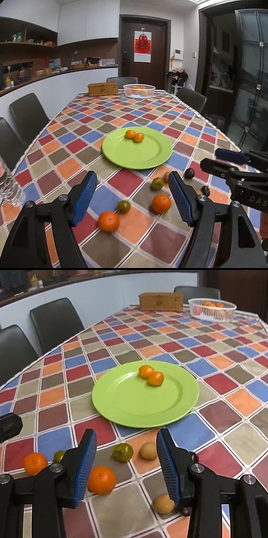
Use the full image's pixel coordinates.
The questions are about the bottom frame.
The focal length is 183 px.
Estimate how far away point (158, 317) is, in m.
0.867
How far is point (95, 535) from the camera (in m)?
0.165
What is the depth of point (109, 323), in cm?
85.6
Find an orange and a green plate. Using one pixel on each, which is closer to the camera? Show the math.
Orange: pixel (102, 479), depth ≈ 20.5 cm
Green plate: pixel (124, 405), depth ≈ 35.5 cm
Comparison: 20.5 < 35.5
Closer to the camera: orange
